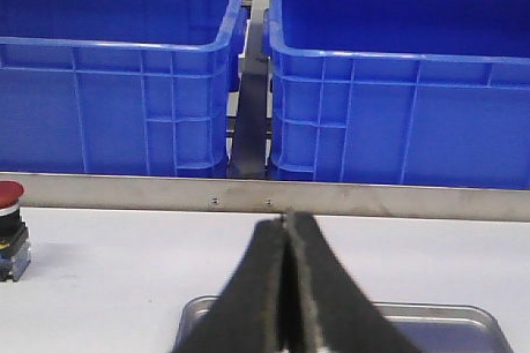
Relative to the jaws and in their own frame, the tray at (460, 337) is 13.0 centimetres to the right, 23.5 centimetres down and 23.6 centimetres forward.
